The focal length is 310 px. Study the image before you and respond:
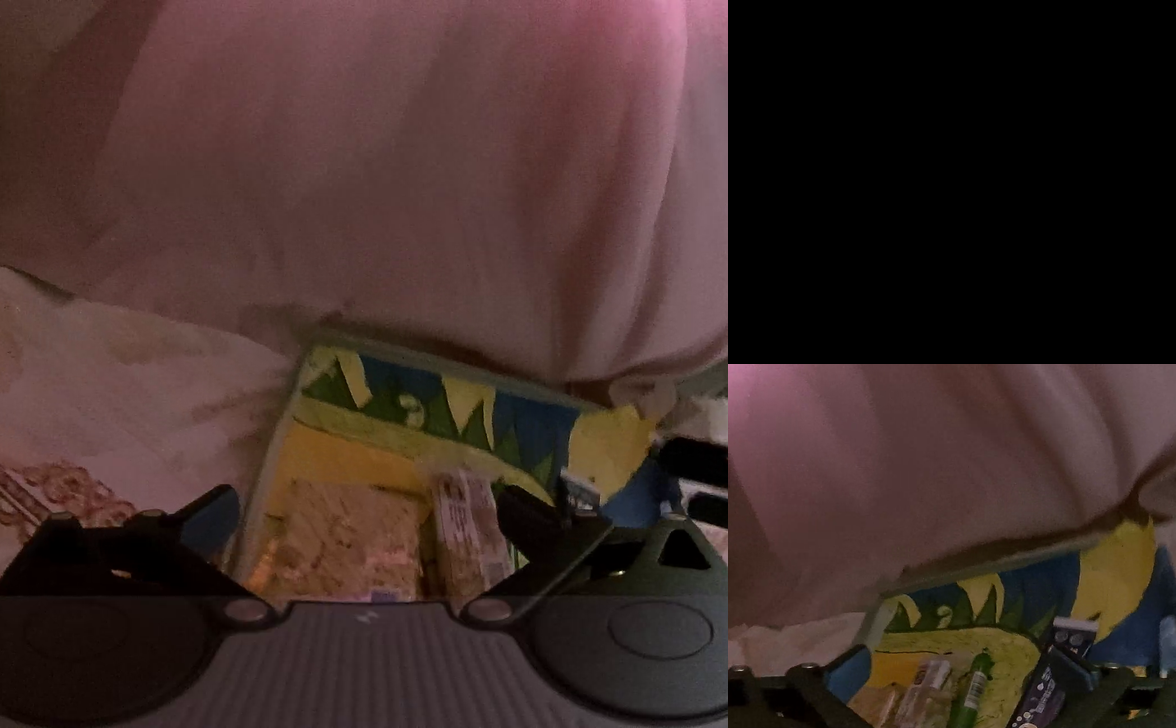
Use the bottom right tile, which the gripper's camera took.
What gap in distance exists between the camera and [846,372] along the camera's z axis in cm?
43.5

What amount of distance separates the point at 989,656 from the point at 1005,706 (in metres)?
0.061

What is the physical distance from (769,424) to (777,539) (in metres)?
0.248

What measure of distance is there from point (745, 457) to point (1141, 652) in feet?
2.155

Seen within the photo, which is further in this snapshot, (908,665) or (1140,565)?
(908,665)

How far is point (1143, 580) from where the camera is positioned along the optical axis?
0.251m

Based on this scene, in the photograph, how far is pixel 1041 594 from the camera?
324 mm

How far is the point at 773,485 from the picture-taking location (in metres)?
0.526

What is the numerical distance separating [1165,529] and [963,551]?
27.2 centimetres

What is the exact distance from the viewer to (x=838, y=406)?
18.15 inches

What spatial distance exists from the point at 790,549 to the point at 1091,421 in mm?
601

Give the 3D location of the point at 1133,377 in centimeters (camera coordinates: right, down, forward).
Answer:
(19.0, -18.6, 26.2)

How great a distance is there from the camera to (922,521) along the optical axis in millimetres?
499

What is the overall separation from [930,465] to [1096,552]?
0.274m

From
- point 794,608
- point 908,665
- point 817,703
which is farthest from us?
point 794,608

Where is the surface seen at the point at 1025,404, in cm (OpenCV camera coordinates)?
(8.1, -16.0, 32.3)

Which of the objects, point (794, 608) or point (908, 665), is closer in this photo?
point (908, 665)

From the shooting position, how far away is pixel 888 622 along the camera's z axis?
0.416 m

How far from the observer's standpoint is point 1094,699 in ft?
0.223

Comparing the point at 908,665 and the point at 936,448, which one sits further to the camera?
the point at 936,448

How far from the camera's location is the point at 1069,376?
292mm

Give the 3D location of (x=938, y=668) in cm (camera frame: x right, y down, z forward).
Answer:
(-1.3, 11.0, 26.9)

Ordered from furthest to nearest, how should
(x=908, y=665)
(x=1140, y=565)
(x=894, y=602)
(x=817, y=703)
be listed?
(x=894, y=602) → (x=908, y=665) → (x=1140, y=565) → (x=817, y=703)
